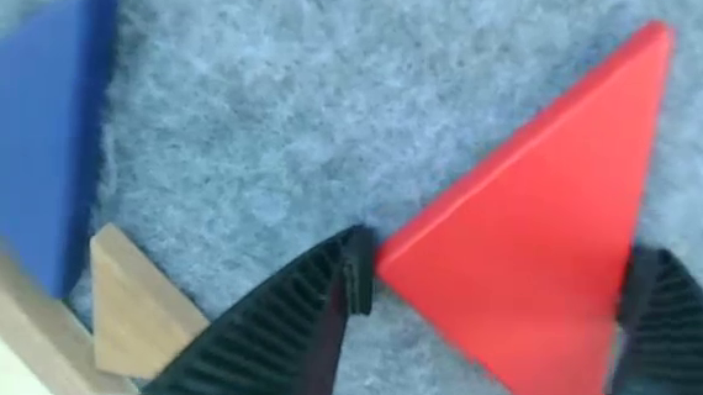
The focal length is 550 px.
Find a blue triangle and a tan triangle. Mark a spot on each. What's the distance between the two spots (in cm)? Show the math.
Blue triangle: at (56, 59), depth ≈ 9.3 cm
Tan triangle: at (146, 321), depth ≈ 11.4 cm
Gap in the image plane ≈ 5.1 cm
Depth gap = 11.4 - 9.3 = 2.1 cm
Total distance = √(gap in the image plane² + depth gap²) = √(5.1² + 2.1²) = 5.5 cm
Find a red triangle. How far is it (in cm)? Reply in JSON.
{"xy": [513, 259], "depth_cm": 10.6}
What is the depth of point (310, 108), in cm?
10.4
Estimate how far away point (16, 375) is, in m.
0.124
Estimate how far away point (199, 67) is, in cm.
10.2
